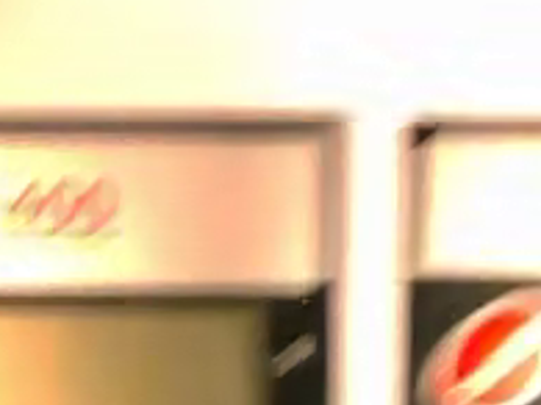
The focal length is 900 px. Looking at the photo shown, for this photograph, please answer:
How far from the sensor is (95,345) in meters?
0.092

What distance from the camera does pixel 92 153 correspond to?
89 millimetres

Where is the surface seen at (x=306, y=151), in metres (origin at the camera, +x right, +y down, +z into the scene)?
(0.004, -0.005, 0.087)

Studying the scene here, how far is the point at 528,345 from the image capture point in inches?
3.52

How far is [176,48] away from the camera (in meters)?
0.087

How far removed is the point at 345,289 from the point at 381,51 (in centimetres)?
2.3

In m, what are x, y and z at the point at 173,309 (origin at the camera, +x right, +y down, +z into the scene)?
(-0.010, 0.011, 0.091)

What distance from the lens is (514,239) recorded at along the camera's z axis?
8.7cm

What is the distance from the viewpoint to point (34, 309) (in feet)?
0.302

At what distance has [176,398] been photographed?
9.3 centimetres

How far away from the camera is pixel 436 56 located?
8.5 centimetres

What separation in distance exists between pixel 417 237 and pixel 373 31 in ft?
0.066

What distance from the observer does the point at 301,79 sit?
0.283 feet

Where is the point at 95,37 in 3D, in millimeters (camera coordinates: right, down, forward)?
(-16, -15, 87)

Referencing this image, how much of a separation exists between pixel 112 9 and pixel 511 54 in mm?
38

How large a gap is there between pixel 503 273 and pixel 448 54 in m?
0.022
